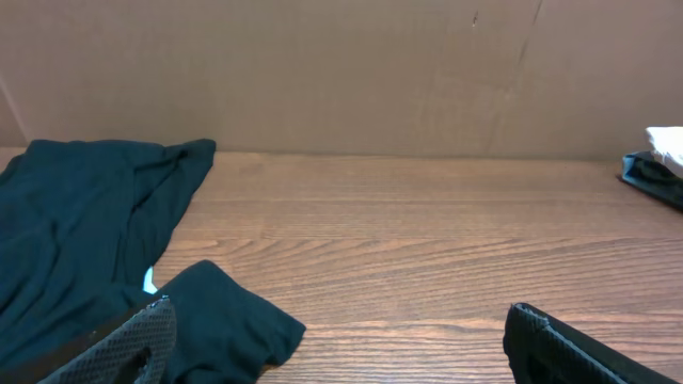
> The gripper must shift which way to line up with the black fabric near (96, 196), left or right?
Left, I think.
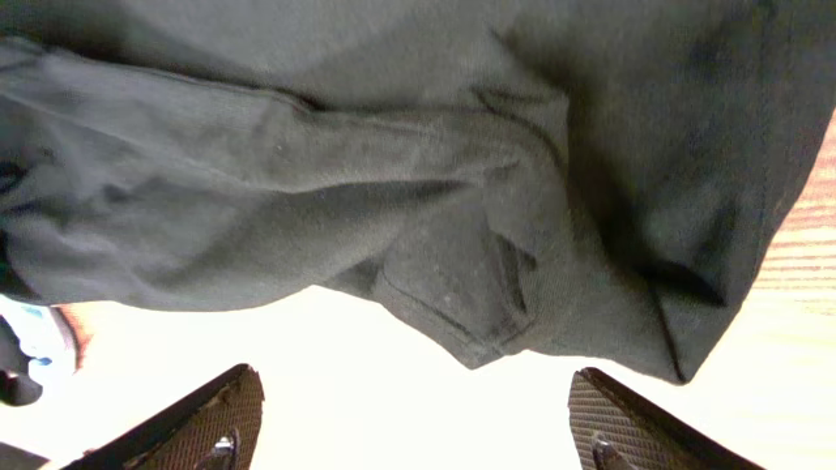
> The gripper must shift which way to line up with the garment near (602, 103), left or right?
Right, I think.
